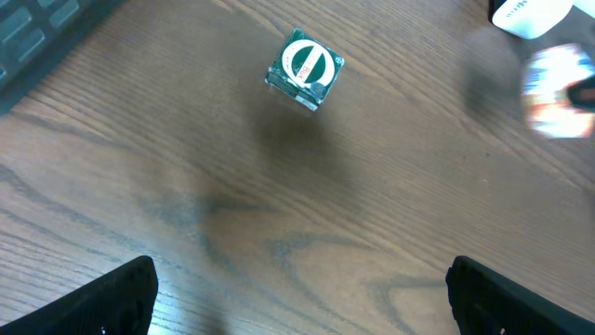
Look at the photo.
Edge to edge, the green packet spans 6.1 centimetres.
